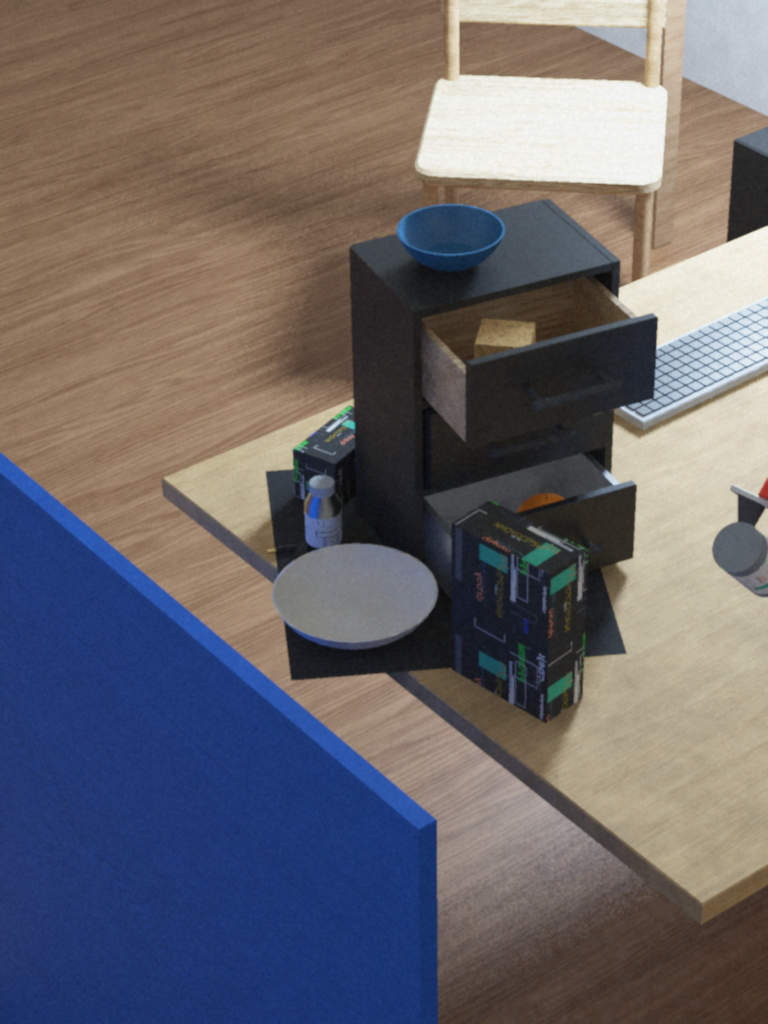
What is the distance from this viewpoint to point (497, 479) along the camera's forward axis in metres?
3.027

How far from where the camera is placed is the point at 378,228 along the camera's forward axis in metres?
5.162

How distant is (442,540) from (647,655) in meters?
0.273

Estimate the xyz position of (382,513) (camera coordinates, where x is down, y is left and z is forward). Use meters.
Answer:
(0.002, 0.002, 2.980)

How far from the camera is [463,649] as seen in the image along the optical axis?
9.062ft

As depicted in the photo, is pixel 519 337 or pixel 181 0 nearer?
pixel 519 337

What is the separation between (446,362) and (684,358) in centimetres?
69.1

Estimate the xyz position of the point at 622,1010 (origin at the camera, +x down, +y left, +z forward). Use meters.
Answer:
(0.672, -0.322, 3.310)

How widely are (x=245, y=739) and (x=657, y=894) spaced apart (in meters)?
1.320

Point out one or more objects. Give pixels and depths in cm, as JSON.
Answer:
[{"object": "bottle", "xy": [322, 514], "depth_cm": 294.2}, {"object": "box", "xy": [518, 610], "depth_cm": 266.1}]

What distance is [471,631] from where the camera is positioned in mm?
2737

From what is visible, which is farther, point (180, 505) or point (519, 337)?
point (180, 505)

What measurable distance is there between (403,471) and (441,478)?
0.171 feet

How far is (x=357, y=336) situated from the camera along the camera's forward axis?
2.903 metres

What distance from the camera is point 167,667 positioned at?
2.411 metres

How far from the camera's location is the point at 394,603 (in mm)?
2893

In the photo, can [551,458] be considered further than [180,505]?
No

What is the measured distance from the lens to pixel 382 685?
3.896m
